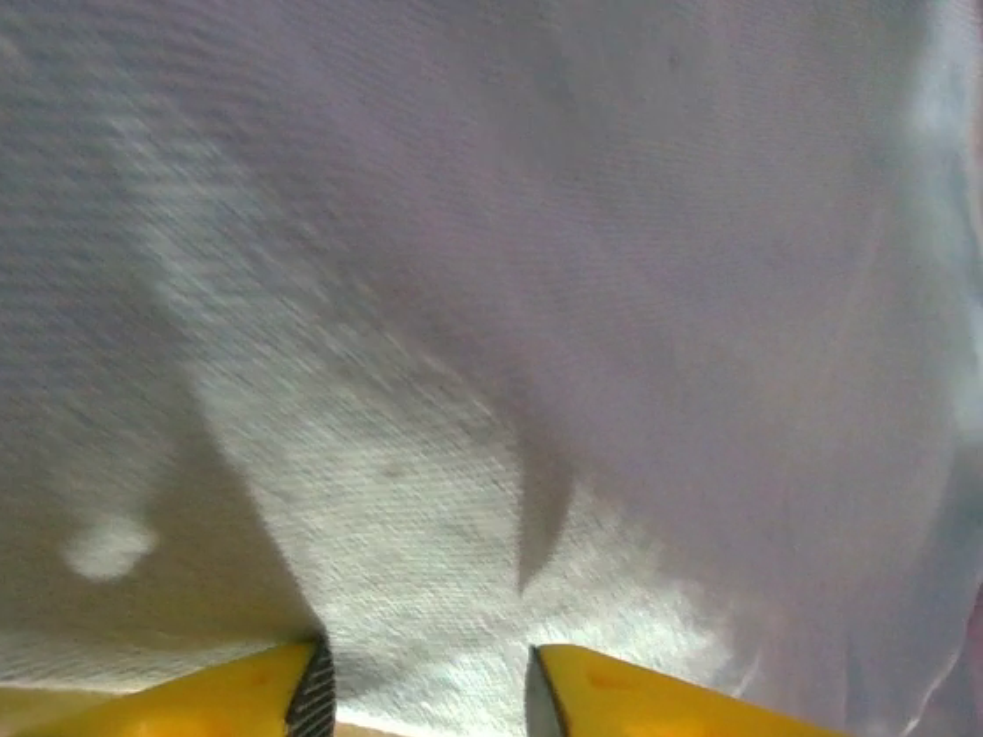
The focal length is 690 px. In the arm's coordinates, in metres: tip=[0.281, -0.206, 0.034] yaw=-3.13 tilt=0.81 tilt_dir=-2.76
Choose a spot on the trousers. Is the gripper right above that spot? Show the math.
Trousers: pixel (422, 439)
Going straight down, the gripper lands at: (369, 601)
Error right in the image ≈ 0.014 m
Error up in the image ≈ 0.022 m
Image right, in the arm's axes = (cos(yaw), sin(yaw)) = (cos(-3.13), sin(-3.13)) = (-1.000, -0.012)
Image up, in the arm's axes = (-sin(yaw), cos(yaw)) = (0.012, -1.000)
Move = error right * image right + error up * image up = 0.014 * (-1.000, -0.012) + 0.022 * (0.012, -1.000) = (-0.014, -0.022) m
New position = tip + move = (0.281, -0.206) + (-0.014, -0.022) = (0.267, -0.228) m
Length of the move = sqrt((-0.014)^2 + (-0.022)^2) = 0.026 m
Lined up (within 0.02 m)? 0.026 >= 0.02, so no
